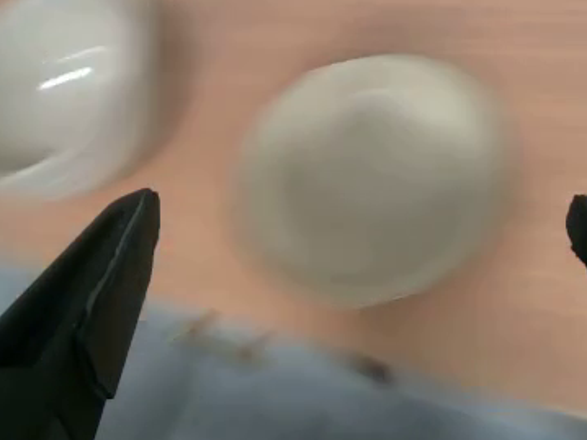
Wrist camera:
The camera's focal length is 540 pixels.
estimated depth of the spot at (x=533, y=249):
25.7 centimetres
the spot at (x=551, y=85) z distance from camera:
28.3 centimetres
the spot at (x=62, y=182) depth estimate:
33.6 centimetres
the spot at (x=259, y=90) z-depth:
36.1 centimetres
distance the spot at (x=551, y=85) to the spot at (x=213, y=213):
21.2 centimetres
